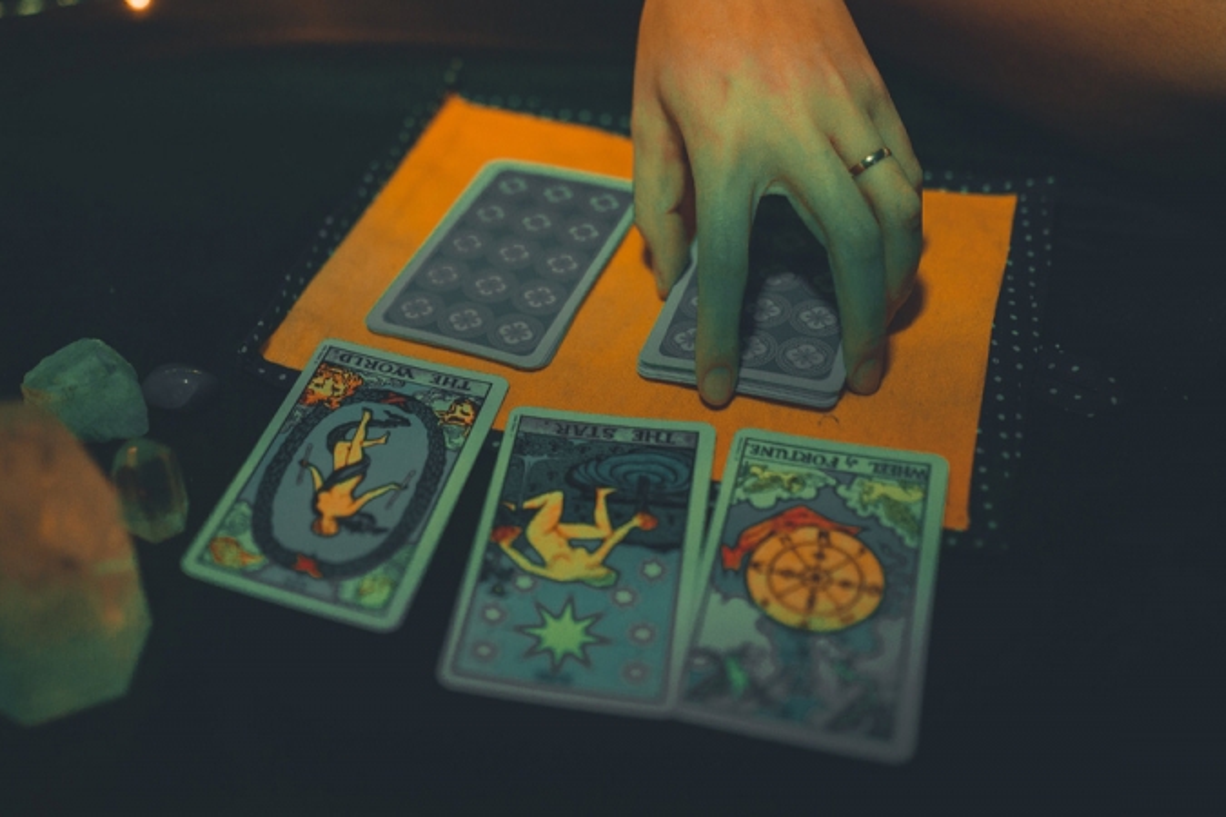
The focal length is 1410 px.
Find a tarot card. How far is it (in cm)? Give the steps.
Position in the image: (816, 594)
Endpoints: (798, 743), (838, 445)
Size in pixels = √((838 - 798)² + (743 - 445)²) = 301 px
Physical size ≈ 9.3 cm
Depth = focal length · physical size / size in pixels = 1410 · 9.3 / 301 = 43.6 cm
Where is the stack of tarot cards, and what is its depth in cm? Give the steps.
Position in the image: (509, 264)
Endpoints: (395, 336), (623, 180)
Size in pixels = √((623 - 395)² + (336 - 180)²) = 276 px
Physical size ≈ 11.0 cm
Depth = focal length · physical size / size in pixels = 1410 · 11.0 / 276 = 56.2 cm
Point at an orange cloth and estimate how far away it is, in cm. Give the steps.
Position in the image: (629, 304)
Endpoints: (346, 244), (983, 364)
Size in pixels = √((983 - 346)² + (364 - 244)²) = 648 px
Physical size ≈ 24.9 cm
Depth = focal length · physical size / size in pixels = 1410 · 24.9 / 648 = 54.2 cm
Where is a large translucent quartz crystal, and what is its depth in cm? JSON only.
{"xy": [39, 565], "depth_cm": 46.1}
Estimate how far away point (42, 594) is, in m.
0.455
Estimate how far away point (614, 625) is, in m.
0.439
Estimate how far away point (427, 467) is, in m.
0.485
